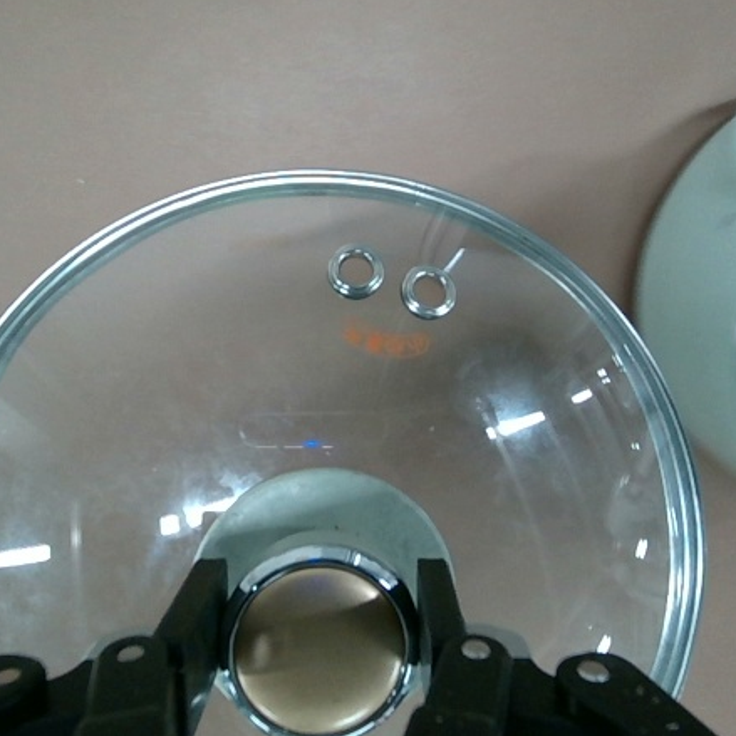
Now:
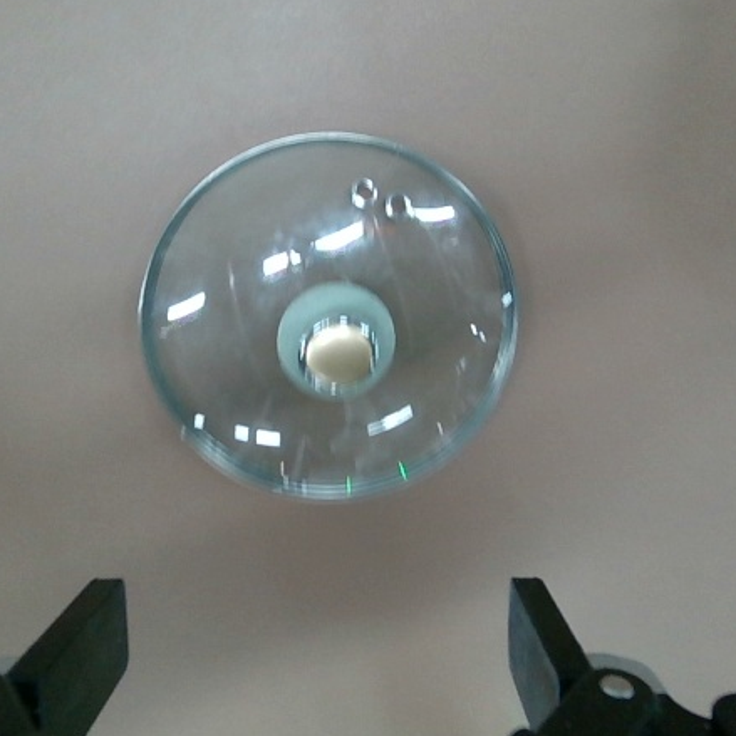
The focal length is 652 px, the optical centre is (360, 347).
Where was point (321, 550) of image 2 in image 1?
hidden
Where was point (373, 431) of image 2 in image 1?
hidden
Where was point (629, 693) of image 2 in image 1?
on the gripper
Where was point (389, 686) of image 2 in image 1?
out of view
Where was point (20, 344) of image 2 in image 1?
out of view
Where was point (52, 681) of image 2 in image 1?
on the gripper
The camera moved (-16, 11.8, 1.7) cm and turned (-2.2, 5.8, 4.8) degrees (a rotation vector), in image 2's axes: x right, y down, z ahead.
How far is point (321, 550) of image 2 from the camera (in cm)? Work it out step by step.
In image 1: hidden, so can't triangulate
Depth by eye ≈ 47.0 cm
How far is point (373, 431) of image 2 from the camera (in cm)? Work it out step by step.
In image 1: hidden, so can't triangulate
Depth by eye ≈ 44.5 cm
